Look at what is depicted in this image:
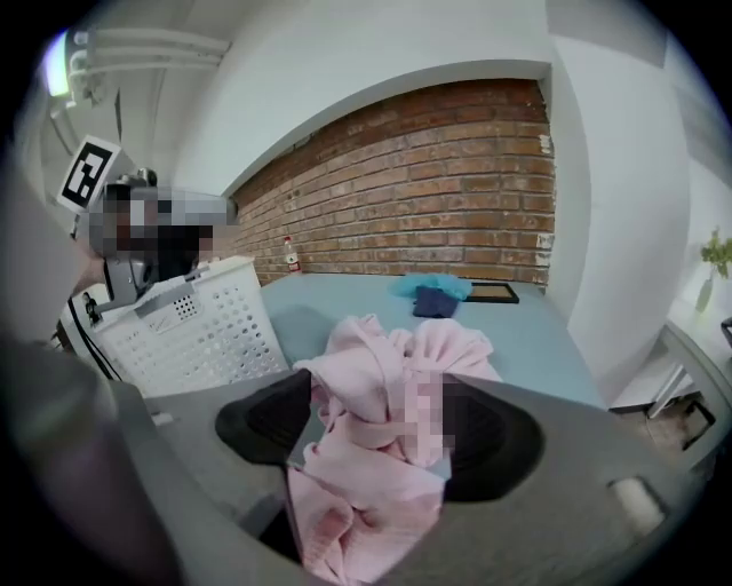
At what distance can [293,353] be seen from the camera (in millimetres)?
355

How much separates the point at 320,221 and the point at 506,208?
0.774 meters

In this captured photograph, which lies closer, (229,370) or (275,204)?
(229,370)

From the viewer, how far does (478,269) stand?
1.830 feet

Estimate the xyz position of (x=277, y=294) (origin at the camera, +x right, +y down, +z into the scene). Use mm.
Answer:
(-418, 27, 729)

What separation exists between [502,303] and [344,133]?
2.761 ft

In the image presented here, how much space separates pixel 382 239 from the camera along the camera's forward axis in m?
0.695

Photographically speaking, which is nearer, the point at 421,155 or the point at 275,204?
the point at 421,155

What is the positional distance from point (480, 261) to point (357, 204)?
530mm

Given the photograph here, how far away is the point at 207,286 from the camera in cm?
16.8

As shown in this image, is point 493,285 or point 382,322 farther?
point 493,285

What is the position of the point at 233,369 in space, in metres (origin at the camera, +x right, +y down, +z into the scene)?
(-0.208, 0.123, 0.212)

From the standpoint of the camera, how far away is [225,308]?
0.631 ft

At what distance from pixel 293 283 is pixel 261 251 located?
0.601m

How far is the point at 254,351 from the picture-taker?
9.23 inches

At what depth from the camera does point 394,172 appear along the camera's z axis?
0.562 m

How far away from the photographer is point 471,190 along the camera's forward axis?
47.0 centimetres

